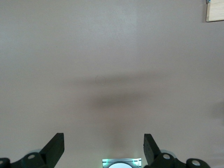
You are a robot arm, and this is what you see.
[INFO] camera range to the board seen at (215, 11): 0.48m
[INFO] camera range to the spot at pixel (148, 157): 0.13m
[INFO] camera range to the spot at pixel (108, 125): 0.62m
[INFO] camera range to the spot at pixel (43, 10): 0.50m
